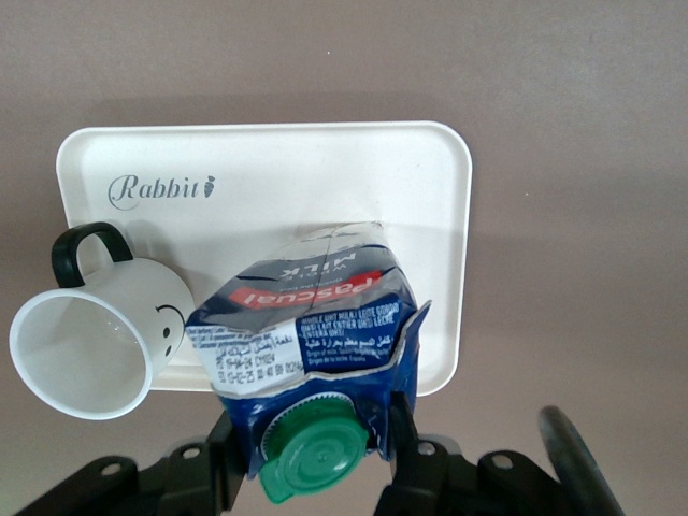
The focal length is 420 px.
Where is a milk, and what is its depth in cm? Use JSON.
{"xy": [306, 344], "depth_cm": 12.3}
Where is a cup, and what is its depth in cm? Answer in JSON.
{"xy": [97, 344], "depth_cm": 31.5}
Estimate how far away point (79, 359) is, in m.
0.300
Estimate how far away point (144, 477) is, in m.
0.111
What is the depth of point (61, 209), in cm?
33.0
